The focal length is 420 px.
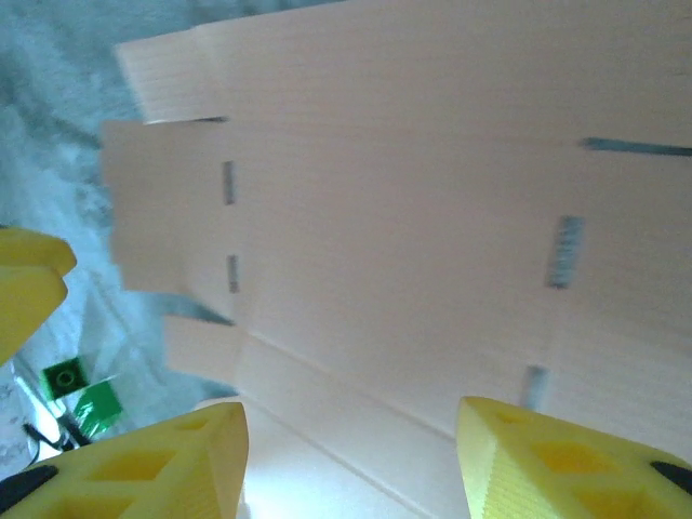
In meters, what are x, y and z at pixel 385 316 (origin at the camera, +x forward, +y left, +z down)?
(0.157, -0.014, 0.021)

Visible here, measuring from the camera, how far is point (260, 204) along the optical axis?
0.19 metres

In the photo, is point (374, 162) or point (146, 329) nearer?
point (374, 162)

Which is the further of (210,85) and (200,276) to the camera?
(200,276)

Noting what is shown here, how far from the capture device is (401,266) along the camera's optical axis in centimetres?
14.7

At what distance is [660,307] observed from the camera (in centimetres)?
10.2

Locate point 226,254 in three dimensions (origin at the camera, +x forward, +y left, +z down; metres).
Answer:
(0.213, 0.061, -0.003)

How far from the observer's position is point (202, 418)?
8.2 cm

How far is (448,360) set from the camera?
0.472ft

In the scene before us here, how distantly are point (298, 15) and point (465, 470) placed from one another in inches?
6.03

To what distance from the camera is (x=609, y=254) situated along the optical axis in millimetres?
106

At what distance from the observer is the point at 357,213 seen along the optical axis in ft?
0.51

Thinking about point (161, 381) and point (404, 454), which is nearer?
point (404, 454)

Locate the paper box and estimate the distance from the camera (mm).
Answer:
(411, 216), 141 mm

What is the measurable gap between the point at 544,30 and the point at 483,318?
8.1 cm

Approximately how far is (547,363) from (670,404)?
2.9cm

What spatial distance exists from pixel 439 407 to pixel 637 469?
0.09 meters

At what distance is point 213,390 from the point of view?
0.833 feet
